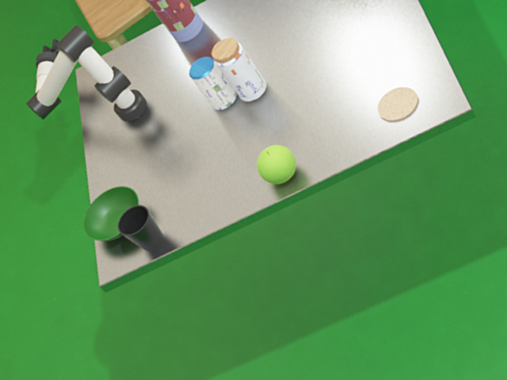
shallower of pixel (57, 27) and the coaster at (398, 104): the coaster at (398, 104)
measured depth of pixel (295, 58): 2.5 m
more remote of pixel (322, 371) and the cup at (140, 228): pixel (322, 371)
the jar at (238, 69) camera distance: 2.4 m
distance from camera to the can at (212, 83): 2.4 m
farther from camera (pixel (104, 95) vs pixel (75, 370)): pixel (75, 370)
pixel (497, 328) depth estimate: 2.6 m
range to pixel (160, 230): 2.3 m
